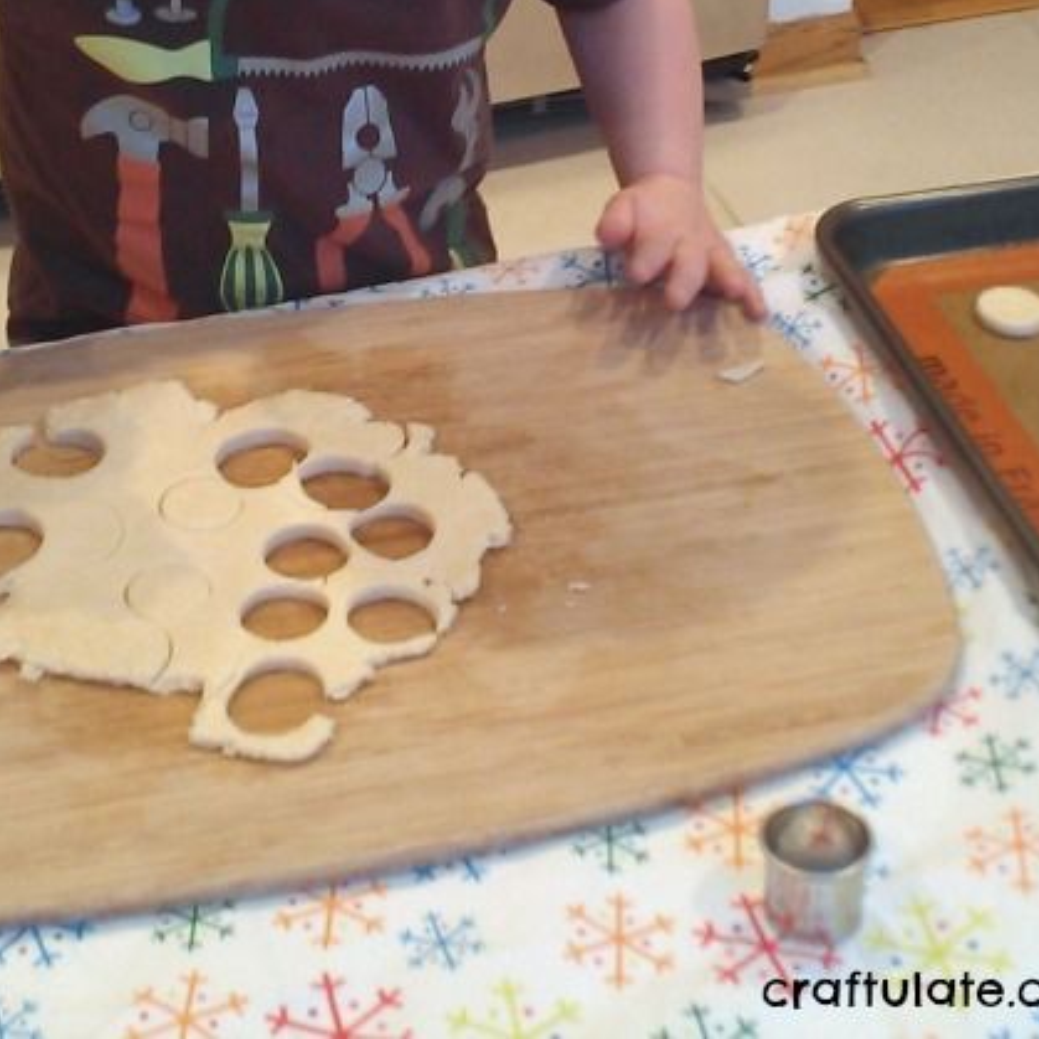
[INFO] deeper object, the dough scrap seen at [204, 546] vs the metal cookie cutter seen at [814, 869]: dough scrap
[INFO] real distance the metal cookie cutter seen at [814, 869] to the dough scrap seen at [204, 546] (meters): 0.252
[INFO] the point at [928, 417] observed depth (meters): 1.038
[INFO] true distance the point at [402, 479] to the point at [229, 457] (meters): 0.068
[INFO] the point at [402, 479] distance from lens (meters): 0.994
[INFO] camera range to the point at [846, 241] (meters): 1.118
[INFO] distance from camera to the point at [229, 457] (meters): 1.016
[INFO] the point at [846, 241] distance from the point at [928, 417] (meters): 0.110
